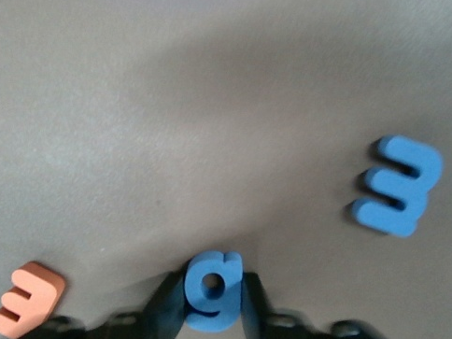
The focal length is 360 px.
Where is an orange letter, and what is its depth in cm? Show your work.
Location: (25, 299)
Endpoints: (9, 337), (46, 267)
Size in the image = √((46 - 9)² + (337 - 267)²) = 79 px
Physical size ≈ 3.5 cm
Depth = focal length × physical size / size in the image = 360 × 3.5 / 79 = 15.9 cm
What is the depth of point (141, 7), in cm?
13.6
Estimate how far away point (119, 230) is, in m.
0.152
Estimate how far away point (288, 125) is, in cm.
14.4
